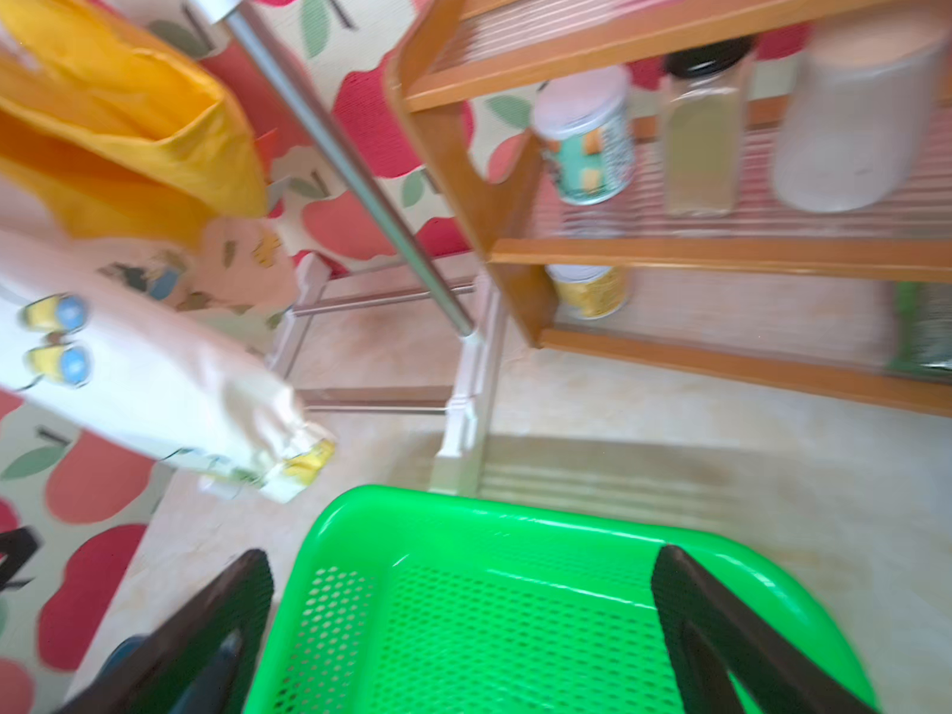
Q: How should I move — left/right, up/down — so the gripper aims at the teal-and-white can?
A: Right by 83 mm, then up by 91 mm
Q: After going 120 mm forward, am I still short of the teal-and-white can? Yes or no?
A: Yes
